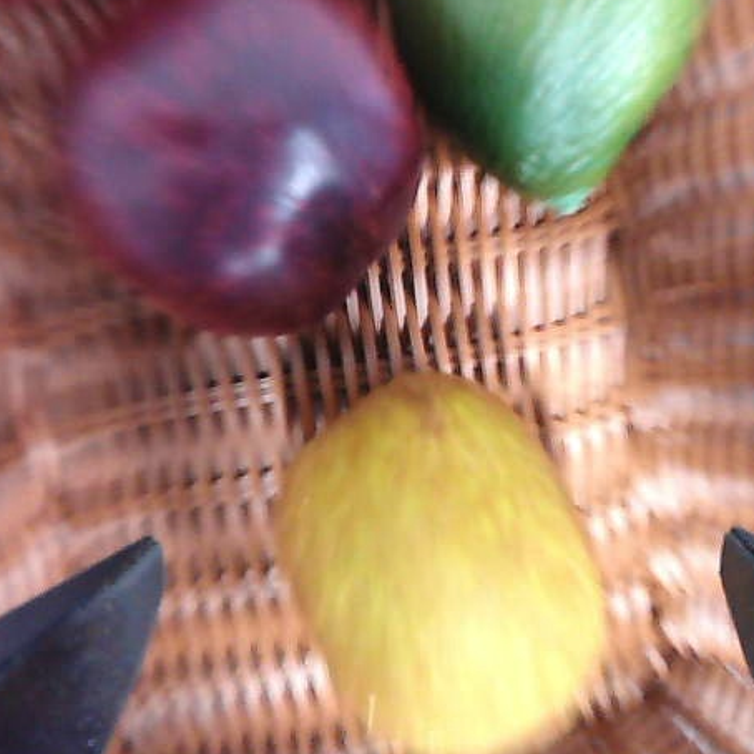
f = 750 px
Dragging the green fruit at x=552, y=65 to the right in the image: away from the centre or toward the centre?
Away from the centre

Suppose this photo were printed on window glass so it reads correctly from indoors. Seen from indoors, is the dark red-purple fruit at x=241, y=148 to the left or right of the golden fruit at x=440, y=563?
Left

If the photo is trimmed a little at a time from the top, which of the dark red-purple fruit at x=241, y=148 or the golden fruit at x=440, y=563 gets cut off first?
The dark red-purple fruit

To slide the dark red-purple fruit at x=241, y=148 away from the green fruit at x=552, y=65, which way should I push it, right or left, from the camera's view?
Left

